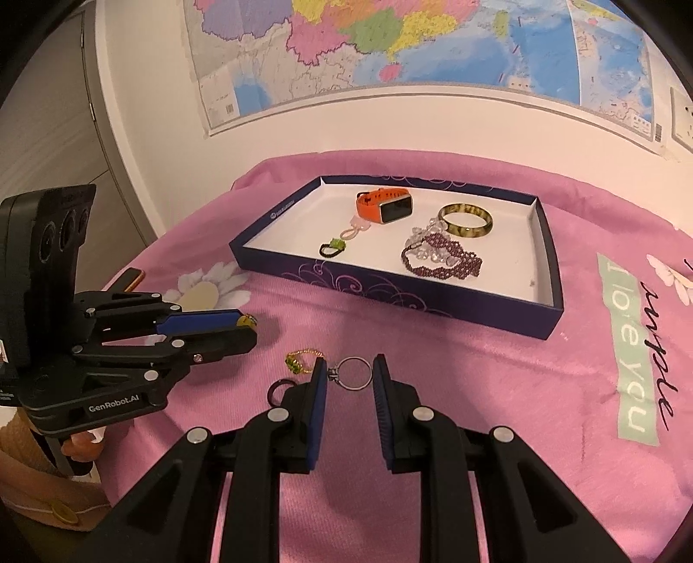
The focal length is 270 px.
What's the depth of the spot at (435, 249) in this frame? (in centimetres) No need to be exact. about 22 centimetres
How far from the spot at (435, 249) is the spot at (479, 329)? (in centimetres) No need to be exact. about 8 centimetres
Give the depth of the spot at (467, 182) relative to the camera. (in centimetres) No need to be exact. about 33 centimetres
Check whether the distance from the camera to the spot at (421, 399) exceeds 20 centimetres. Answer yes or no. no
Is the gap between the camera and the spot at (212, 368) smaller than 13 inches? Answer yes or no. yes
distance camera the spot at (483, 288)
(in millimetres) about 193 millimetres
